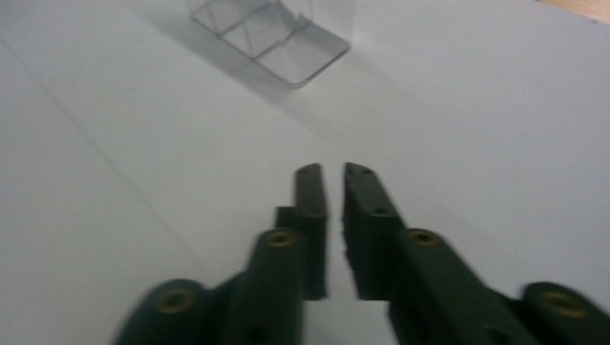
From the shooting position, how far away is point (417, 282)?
0.060 metres

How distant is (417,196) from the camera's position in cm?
16.4

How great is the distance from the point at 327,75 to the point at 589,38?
0.601 ft

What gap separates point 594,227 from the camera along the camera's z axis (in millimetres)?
150

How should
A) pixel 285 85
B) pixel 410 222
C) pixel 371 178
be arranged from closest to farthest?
pixel 371 178 → pixel 410 222 → pixel 285 85

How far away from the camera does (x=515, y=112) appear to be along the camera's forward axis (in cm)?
18.8

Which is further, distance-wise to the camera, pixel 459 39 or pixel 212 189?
pixel 459 39

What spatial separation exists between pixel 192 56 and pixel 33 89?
0.113 metres

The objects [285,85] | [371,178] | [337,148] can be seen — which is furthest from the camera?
[285,85]

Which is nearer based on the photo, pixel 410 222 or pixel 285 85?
pixel 410 222

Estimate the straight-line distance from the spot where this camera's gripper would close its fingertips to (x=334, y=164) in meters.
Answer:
0.065

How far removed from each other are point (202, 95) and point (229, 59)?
37 millimetres

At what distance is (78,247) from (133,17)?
0.641 ft

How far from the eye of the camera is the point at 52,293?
150 mm

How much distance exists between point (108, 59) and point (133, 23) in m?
0.043

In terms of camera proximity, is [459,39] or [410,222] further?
[459,39]

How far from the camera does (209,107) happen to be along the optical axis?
0.667ft

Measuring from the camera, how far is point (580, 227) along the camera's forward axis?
15.1cm

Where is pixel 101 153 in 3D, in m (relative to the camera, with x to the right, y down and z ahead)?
(-0.124, -0.012, 0.190)

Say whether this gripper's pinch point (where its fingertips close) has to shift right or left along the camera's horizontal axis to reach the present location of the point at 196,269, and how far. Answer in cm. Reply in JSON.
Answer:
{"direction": "left", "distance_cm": 6.1}

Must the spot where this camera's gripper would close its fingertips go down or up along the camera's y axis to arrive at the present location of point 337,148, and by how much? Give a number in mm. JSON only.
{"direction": "up", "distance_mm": 20}

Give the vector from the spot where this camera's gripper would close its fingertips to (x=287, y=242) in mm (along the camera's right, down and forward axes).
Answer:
(-13, 9, -42)

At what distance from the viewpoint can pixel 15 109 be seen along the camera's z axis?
0.212 m

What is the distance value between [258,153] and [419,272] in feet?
0.447

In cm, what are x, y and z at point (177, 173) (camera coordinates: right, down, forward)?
(-7.3, 0.1, 17.9)

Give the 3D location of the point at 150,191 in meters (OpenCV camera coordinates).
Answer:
(-0.086, 0.011, 0.174)

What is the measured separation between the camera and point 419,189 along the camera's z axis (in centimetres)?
16.6
